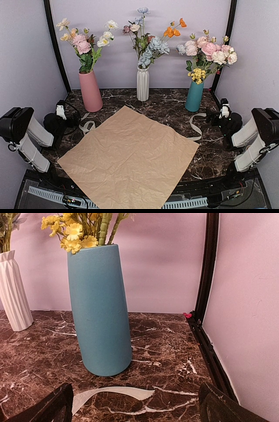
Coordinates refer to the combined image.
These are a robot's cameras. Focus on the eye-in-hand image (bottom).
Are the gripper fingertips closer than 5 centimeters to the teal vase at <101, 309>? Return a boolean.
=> False
